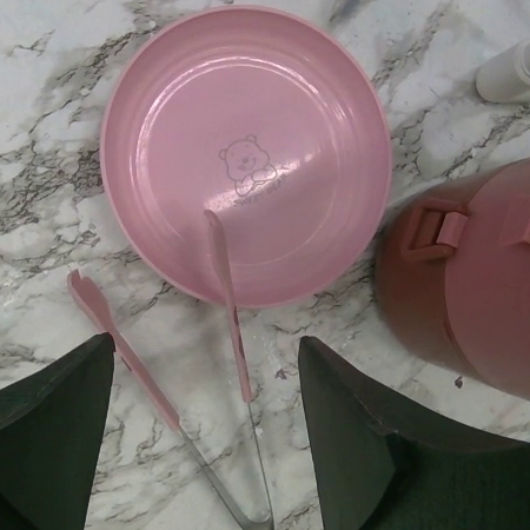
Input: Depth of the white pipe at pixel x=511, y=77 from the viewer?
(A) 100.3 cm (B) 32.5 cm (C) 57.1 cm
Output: B
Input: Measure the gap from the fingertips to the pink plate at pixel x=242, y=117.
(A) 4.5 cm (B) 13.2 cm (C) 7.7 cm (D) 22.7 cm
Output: D
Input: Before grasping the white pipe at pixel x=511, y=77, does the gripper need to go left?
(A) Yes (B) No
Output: B
